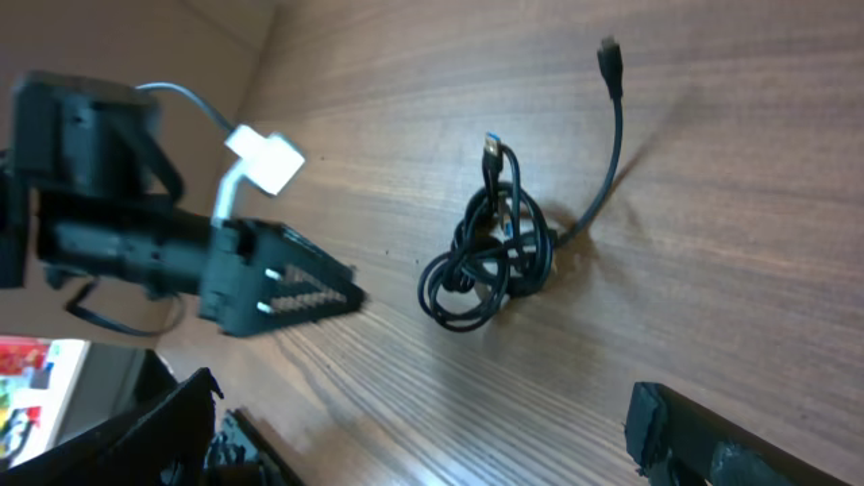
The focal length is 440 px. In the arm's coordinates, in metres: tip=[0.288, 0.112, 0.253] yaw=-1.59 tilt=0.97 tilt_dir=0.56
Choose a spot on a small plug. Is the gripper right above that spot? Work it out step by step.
Small plug: at (610, 61)
Spot straight below the gripper: (676, 398)
Gap right in the image ≈ 0.006 m (as if seen from straight overhead; perspective puts the point's pixel left of the landing spot)
Gap up in the image ≈ 0.230 m
Image right, in the arm's axes = (cos(yaw), sin(yaw)) = (cos(-1.59), sin(-1.59)) = (-0.019, -1.000)
Image up, in the arm's axes = (-sin(yaw), cos(yaw)) = (1.000, -0.019)
Move = gap right * image right + gap up * image up = 0.006 * (-0.019, -1.000) + 0.230 * (1.000, -0.019) = (0.230, -0.010) m
Goal = tip + move = (0.288, 0.112) + (0.230, -0.010) = (0.518, 0.102) m
Length of the move = sqrt(0.230^2 + (-0.010)^2) = 0.230 m
Lined up (within 0.02 m)? 0.230 >= 0.02, so no
